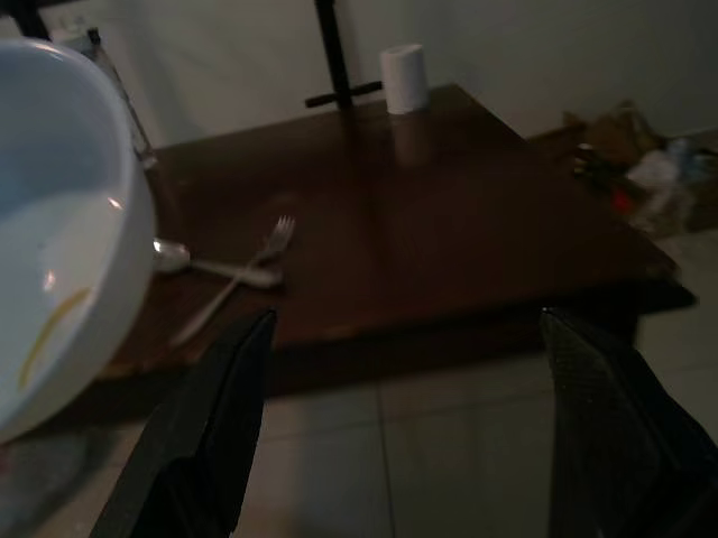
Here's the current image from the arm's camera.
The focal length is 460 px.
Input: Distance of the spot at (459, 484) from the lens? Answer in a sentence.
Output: The spot at (459, 484) lies at roughly 890 mm from the camera.
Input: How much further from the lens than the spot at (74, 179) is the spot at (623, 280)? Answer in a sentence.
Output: The spot at (623, 280) is farther from the camera than the spot at (74, 179) by 114 mm.
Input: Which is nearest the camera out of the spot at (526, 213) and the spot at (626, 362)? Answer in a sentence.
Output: Between the spot at (526, 213) and the spot at (626, 362), the one more in the foreground is the spot at (626, 362).
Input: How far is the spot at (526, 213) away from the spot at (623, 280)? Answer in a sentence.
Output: A straight line from the spot at (526, 213) to the spot at (623, 280) would be 109 mm long.
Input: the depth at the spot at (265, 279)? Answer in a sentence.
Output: From the viewpoint of this photo, the spot at (265, 279) is 370 mm away.
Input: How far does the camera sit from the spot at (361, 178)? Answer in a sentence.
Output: The distance between the lens and the spot at (361, 178) is 520 mm.
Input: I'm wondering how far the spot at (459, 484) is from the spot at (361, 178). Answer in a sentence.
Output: Measured in 3D, the distance from the spot at (361, 178) to the spot at (459, 484) is 672 mm.
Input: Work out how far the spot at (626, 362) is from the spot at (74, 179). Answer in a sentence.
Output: Going straight from the spot at (626, 362) to the spot at (74, 179) covers 199 mm.
